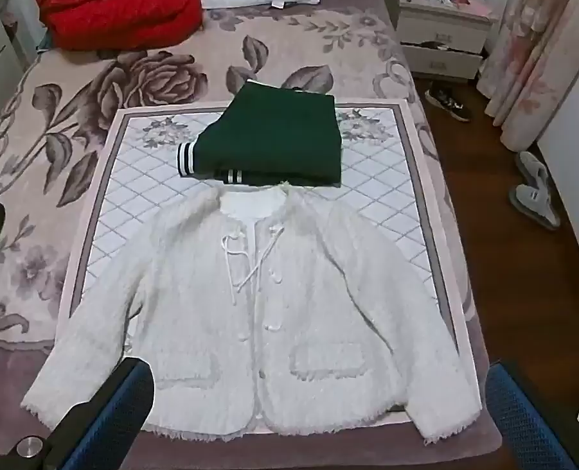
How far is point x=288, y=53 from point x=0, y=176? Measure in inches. 39.5 in
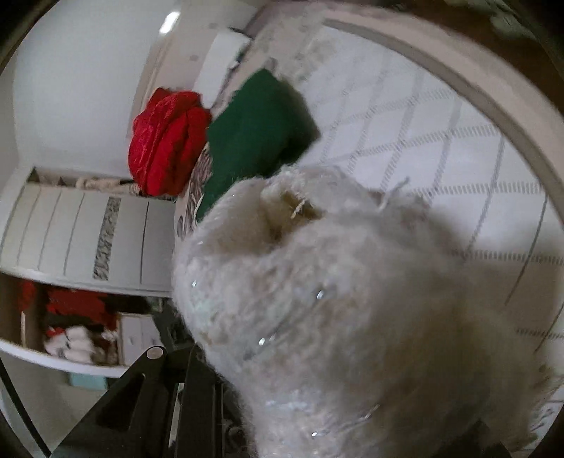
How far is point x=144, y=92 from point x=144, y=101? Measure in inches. 3.2 in
